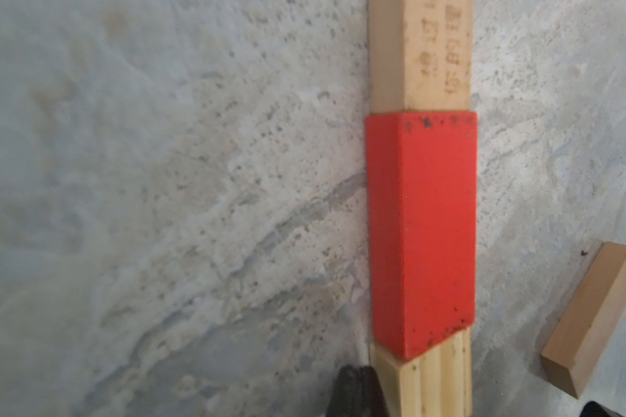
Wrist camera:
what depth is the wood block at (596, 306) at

16.1 cm

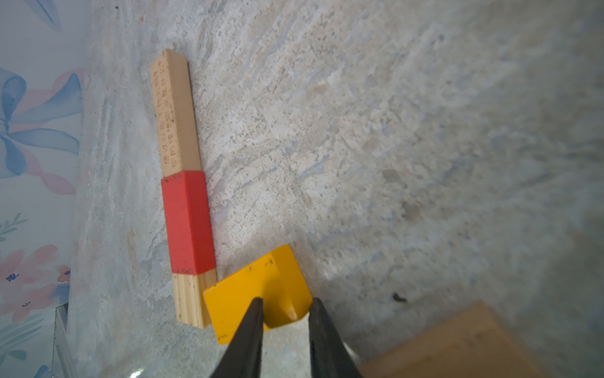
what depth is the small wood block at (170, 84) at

13.4 cm

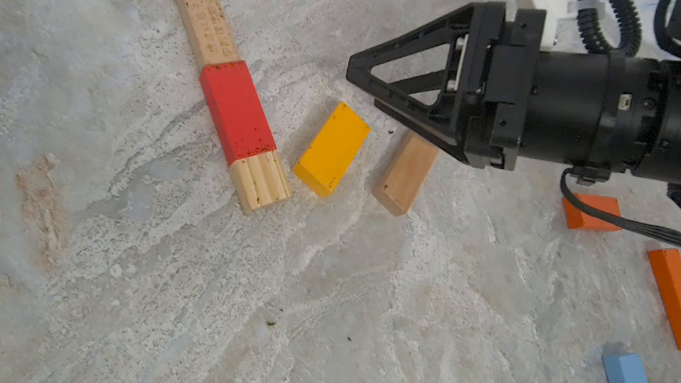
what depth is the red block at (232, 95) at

26.4 cm

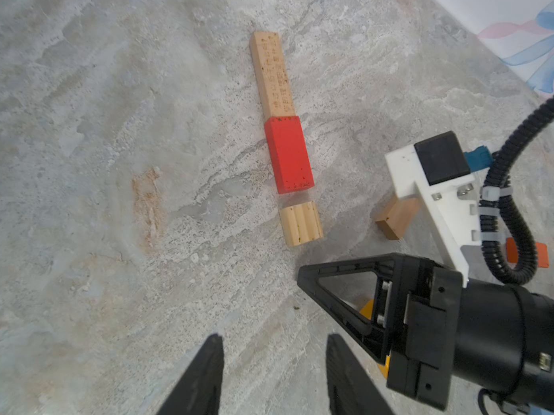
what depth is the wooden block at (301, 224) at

21.4 cm

